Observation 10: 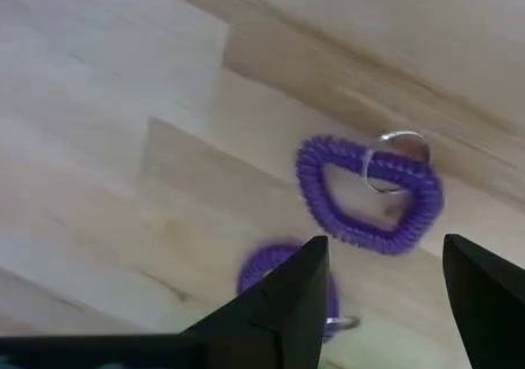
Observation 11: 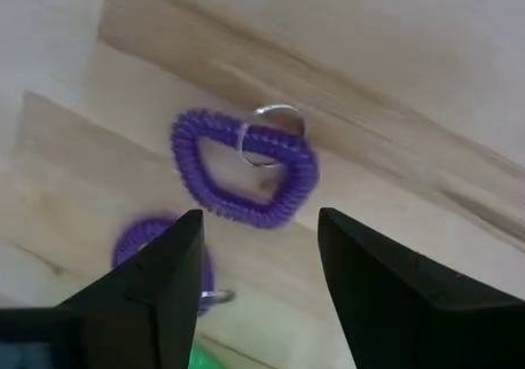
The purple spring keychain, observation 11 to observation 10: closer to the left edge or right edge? right edge
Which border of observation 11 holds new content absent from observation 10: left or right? right
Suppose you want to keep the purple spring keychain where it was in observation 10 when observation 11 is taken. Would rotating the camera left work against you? no
